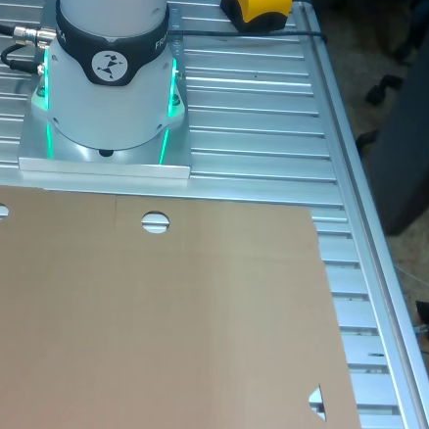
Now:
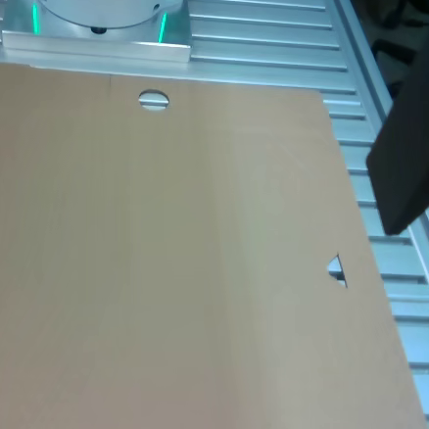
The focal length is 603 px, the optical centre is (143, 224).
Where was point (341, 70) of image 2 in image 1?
[330, 181]
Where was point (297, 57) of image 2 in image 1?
[289, 169]
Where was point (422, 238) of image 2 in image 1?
[397, 363]
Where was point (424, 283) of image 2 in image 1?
[397, 413]
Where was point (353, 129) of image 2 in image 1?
[338, 248]
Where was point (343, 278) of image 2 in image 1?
[323, 410]
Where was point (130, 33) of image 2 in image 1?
[135, 154]
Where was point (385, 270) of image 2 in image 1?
[362, 400]
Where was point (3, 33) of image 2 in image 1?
[20, 159]
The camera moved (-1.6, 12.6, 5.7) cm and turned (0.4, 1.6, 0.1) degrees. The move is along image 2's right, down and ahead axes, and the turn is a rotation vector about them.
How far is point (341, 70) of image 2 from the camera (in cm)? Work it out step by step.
Match in image 1: (330, 181)
Lens distortion: small
Corrected for the turn = (330, 181) rotated by (-0.4, -1.6, -0.1) degrees = (312, 185)
Parallax in y = 185 - 70 = 115 px
Pixels from centre = 185 - 224 = -39 px
Depth = (focal length * move down - pixels from centre * move ahead) / parallax = (603 * 12.6 - (-39) * 5.7) / 115 = (7597.8 - (-222.3)) / 115 = 7820.1 / 115 = 68.0 cm
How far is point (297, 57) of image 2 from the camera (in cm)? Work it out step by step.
Match in image 1: (289, 169)
Lens distortion: small
Corrected for the turn = (289, 169) rotated by (-0.4, -1.6, -0.1) degrees = (271, 173)
Parallax in y = 173 - 57 = 116 px
Pixels from centre = 173 - 224 = -51 px
Depth = (focal length * move down - pixels from centre * move ahead) / parallax = (603 * 12.6 - (-51) * 5.7) / 116 = (7597.8 - (-290.7)) / 116 = 7888.5 / 116 = 68.0 cm
